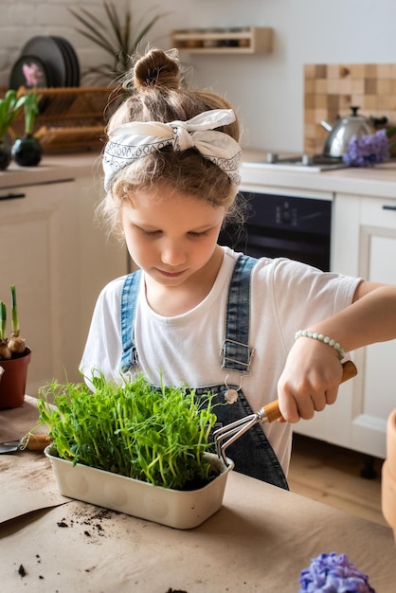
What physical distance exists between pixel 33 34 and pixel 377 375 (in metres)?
2.12

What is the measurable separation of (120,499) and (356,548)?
0.92ft

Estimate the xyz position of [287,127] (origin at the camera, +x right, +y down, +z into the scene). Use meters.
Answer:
(0.39, -0.74, 3.69)

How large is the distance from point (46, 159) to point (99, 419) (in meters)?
2.44

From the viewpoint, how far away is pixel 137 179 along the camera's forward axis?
1.29 meters

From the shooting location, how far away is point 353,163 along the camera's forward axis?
3020 millimetres

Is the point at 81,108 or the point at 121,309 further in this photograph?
the point at 81,108

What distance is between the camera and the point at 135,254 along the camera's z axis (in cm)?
131

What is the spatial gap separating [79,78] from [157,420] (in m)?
2.84

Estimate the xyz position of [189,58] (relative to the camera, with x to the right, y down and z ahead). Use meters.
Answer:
(-0.04, -1.12, 3.96)

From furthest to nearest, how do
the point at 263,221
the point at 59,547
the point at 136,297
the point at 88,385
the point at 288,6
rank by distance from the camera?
the point at 288,6, the point at 263,221, the point at 136,297, the point at 88,385, the point at 59,547

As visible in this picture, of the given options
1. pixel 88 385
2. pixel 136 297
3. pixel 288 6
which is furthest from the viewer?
pixel 288 6

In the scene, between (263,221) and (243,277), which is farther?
(263,221)

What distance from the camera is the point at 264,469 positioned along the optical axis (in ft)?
4.51

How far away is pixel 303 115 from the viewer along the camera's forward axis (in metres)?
3.60

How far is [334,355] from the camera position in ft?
3.44

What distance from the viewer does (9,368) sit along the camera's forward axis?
1369 mm

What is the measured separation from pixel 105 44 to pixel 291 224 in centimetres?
156

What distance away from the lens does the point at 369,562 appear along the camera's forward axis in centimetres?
89

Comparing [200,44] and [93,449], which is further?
[200,44]

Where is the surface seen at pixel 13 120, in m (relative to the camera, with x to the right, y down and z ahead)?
(-0.71, -0.68, 3.23)

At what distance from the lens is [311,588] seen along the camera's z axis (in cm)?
67

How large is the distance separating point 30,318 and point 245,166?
0.96 metres
